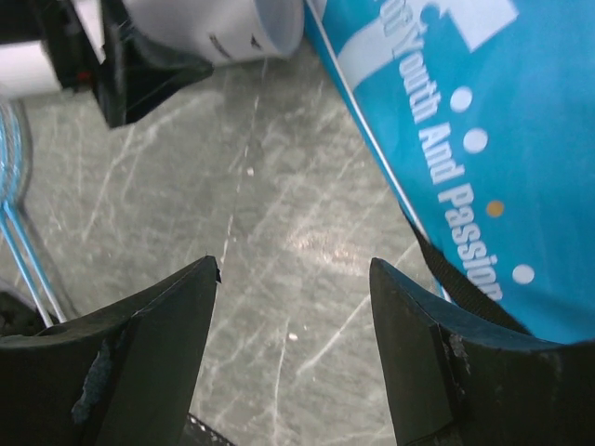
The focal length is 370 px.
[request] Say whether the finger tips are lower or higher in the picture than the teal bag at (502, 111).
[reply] lower
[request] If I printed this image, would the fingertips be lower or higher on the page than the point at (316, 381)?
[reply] higher
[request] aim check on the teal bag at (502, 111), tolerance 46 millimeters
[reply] no
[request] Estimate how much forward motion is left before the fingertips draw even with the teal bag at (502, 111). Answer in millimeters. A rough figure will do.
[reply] 84
